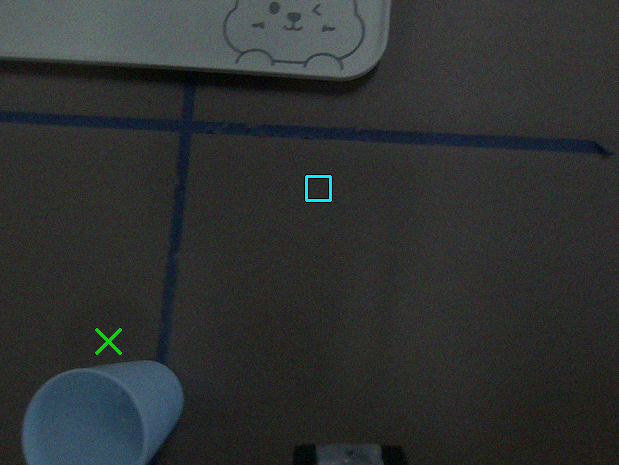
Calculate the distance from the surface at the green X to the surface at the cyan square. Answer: About 199 millimeters.
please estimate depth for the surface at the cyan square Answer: About 339 millimeters.
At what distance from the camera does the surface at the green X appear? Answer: About 344 millimeters.
